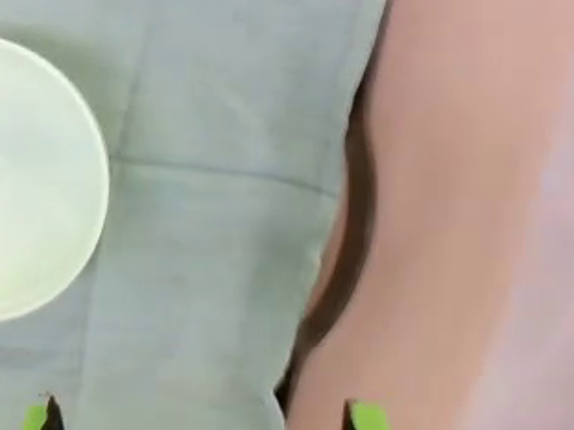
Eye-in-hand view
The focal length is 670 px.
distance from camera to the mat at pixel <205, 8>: 11 in
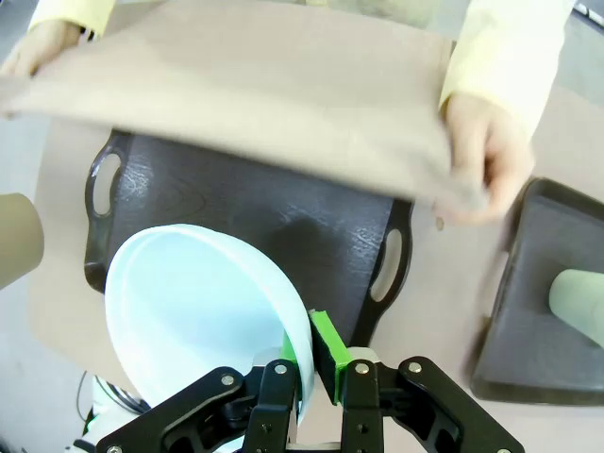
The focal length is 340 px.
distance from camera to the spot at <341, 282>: 16 in
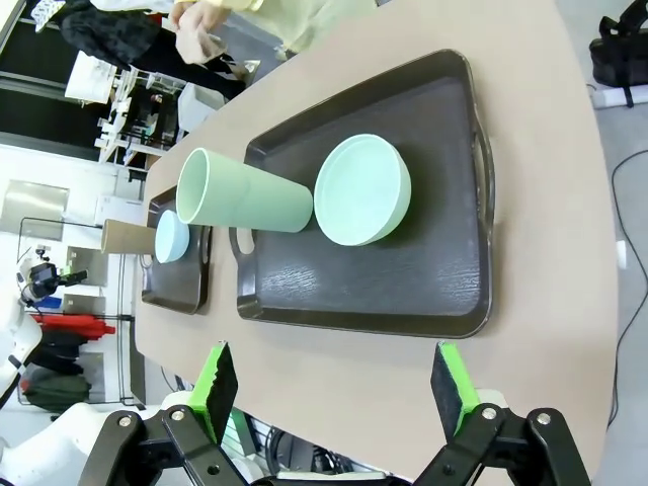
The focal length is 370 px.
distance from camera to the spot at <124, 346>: 150 in
